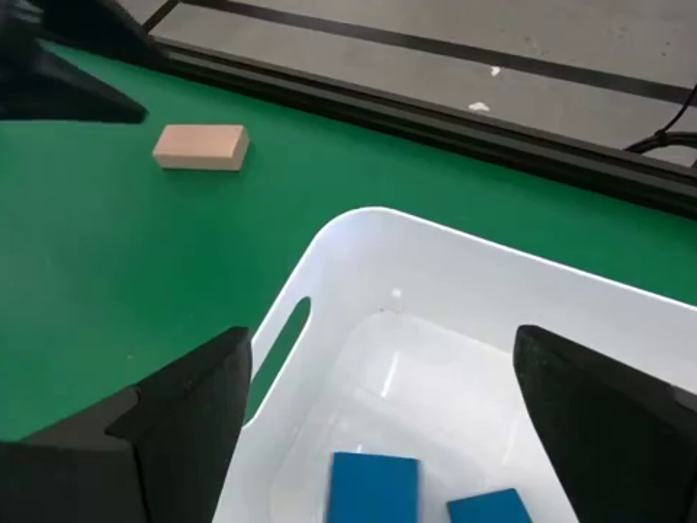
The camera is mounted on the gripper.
Would the hand remain short of the white bin at (349, 254) following a 20 centimeters forward move along its axis?
A. No
B. Yes
=> A. No
